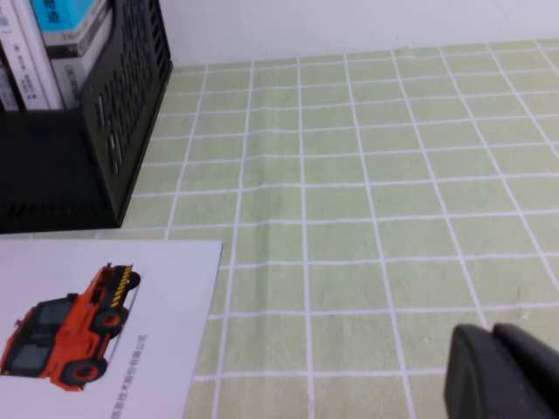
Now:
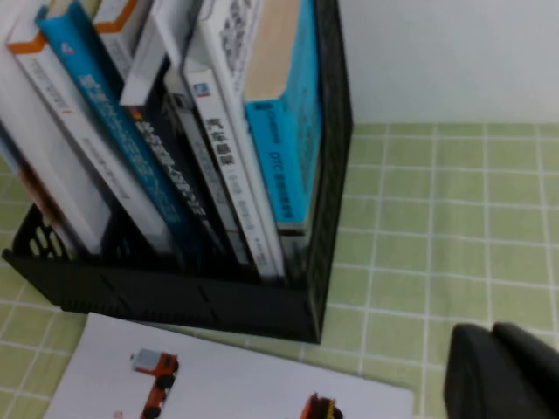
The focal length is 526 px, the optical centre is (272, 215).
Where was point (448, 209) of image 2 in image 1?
[264, 114]
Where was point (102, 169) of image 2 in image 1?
out of view
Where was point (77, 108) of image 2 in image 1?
out of view
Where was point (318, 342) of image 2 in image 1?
[118, 226]
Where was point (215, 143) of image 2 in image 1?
out of view
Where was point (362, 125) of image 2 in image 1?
[182, 67]
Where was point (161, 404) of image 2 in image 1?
out of view
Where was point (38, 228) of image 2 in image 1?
out of view
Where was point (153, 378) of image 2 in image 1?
out of view
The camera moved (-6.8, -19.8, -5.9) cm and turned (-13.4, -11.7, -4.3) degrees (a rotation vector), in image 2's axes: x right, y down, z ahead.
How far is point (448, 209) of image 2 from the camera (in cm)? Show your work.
In image 1: (264, 114)
Lens distortion: small
With the camera's turn undone = (264, 114) rotated by (13.4, 11.7, 4.3) degrees = (390, -22)
Parallax in y = -22 − 209 = -231 px
Pixels from centre = -22 − 215 = -237 px
Depth = (focal length × move down − pixels from centre × move ahead) / parallax = (526 × (-19.8) − (-237) × (-5.9)) / (-231) = (-10414.8 − 1398.3) / (-231) = -11813.1 / (-231) = 51.1 cm
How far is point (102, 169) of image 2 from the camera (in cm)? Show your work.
In image 1: out of view, so can't triangulate
Estimated depth ≈ 37.8 cm
